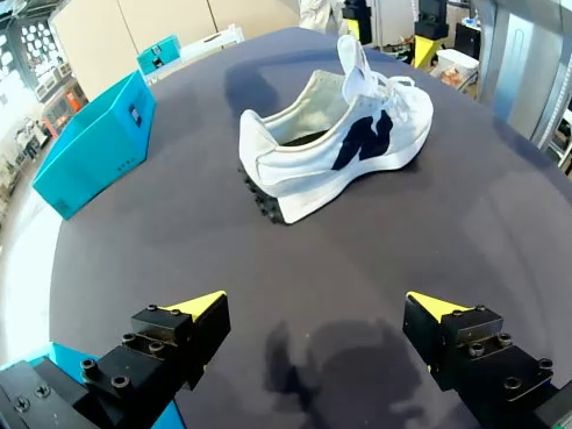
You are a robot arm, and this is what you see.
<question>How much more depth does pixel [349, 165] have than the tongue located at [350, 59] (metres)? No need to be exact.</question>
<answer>Measured from the camera, pixel [349, 165] sits behind the tongue located at [350, 59] by 0.07 metres.</answer>
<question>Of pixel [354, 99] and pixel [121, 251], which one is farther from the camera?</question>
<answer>Ranking pixel [121, 251] and pixel [354, 99] by depth, the farther comes out as pixel [121, 251].</answer>
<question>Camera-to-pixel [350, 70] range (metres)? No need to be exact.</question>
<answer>From where the picture was taken, pixel [350, 70] is about 0.20 metres away.</answer>
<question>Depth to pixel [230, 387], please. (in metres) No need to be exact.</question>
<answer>Pixel [230, 387] has a depth from the camera of 0.19 metres.</answer>
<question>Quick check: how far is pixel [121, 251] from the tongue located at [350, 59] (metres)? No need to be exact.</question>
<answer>From pixel [121, 251] to the tongue located at [350, 59] it is 0.41 metres.</answer>
